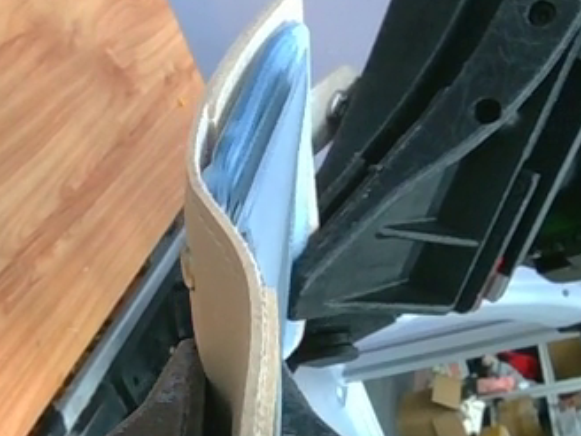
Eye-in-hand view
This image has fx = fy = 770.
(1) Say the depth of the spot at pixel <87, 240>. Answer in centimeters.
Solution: 46.8 centimeters
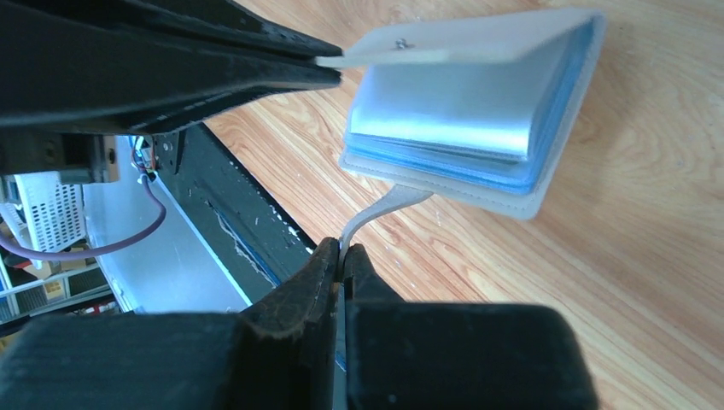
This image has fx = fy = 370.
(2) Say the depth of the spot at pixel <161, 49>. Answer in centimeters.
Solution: 9.1 centimeters
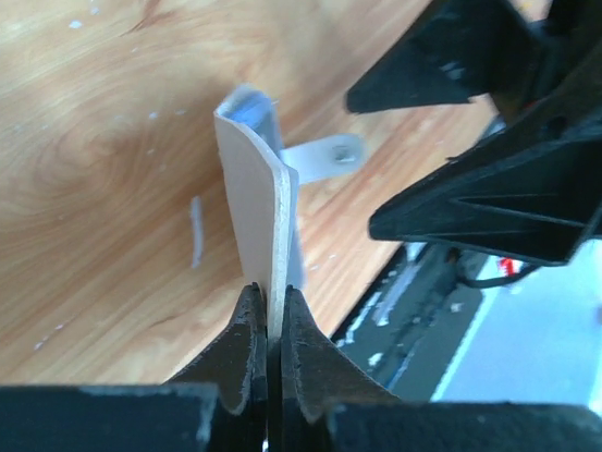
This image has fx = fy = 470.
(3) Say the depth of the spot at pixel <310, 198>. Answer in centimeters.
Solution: 28.0 centimeters
